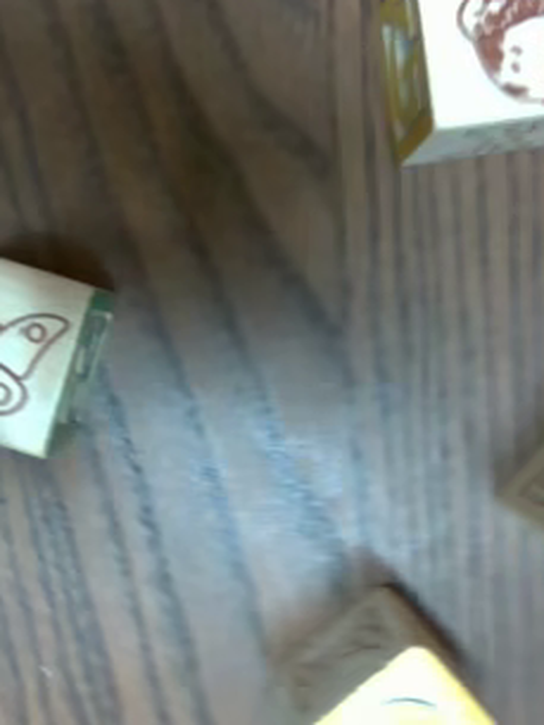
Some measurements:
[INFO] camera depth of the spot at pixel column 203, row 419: 15.5 centimeters
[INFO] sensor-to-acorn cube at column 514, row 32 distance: 12.5 centimeters
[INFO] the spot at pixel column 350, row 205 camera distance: 15.5 centimeters
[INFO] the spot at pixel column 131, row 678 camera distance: 15.6 centimeters
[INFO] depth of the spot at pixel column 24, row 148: 15.1 centimeters
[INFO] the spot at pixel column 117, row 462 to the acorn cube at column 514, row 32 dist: 10.4 centimeters
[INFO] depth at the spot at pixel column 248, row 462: 15.6 centimeters
